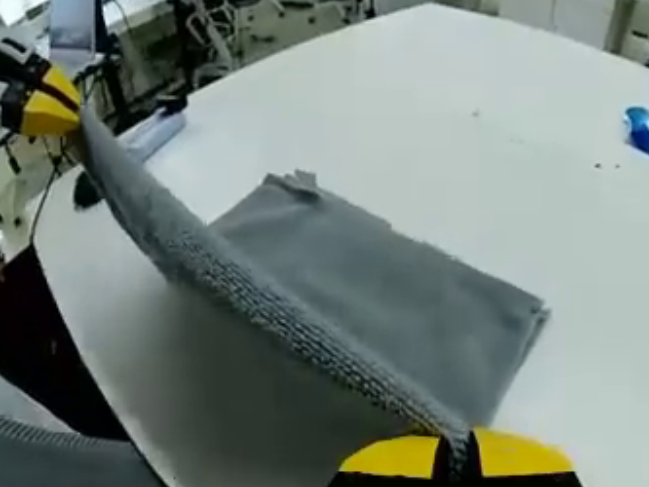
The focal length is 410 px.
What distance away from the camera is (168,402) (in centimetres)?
31.9

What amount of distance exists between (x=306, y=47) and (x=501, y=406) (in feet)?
2.71

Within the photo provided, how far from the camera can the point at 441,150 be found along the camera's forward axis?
0.51 meters

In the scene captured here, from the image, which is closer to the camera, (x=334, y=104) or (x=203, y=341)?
(x=203, y=341)

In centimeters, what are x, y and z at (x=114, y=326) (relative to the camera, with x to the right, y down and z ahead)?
(-22.3, 8.0, 38.1)

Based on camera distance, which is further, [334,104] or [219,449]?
[334,104]

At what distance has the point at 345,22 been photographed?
3.10 meters

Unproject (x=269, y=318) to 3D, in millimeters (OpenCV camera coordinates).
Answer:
(-20, 25, 141)

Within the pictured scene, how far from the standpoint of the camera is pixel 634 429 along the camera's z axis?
230mm

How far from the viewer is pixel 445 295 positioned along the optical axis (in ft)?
1.16

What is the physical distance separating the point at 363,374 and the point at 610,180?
0.49 m

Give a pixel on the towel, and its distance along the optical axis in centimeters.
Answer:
(365, 304), 35.9 centimeters

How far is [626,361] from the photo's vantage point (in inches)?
10.71

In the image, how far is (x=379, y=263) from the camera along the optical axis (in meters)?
0.39

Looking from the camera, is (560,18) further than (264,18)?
No

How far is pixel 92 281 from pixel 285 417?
28.9cm

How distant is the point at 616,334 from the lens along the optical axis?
293 mm

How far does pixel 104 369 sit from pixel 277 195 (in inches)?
10.73
